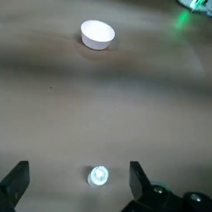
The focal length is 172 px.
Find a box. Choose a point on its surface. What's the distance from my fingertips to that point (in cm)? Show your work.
Where the fingertips would meet: at (80, 164), depth ≈ 15.6 cm
Box: at (98, 176), depth ≈ 32.3 cm
Ahead = object depth - fingertip depth = 32.3 - 15.6 = 16.7 cm
Right of the fingertips ≈ 2.4 cm
Down from the fingertips ≈ 7.8 cm
Total distance = √(ahead² + right² + down²) = √(16.7² + 2.4² + 7.8²) = 18.6 cm
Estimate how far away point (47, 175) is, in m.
0.351
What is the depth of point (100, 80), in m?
0.527
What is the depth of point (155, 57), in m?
0.649
